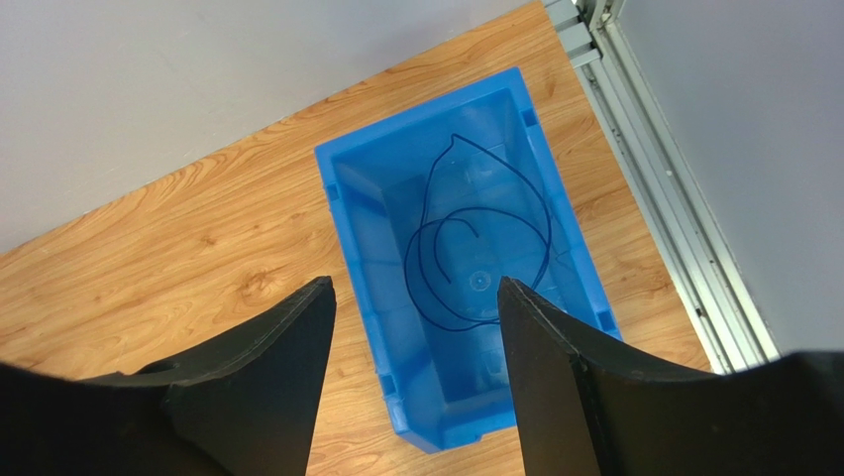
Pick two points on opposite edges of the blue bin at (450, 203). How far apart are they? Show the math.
Actual size ≈ 15.0 cm
Edge pixels: (359, 306), (577, 223)
Size in the image = √((577 − 359)² + (306 − 223)²) = 233 px
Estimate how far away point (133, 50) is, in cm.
29.2
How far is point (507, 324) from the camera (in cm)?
12.9
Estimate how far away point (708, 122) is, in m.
0.343
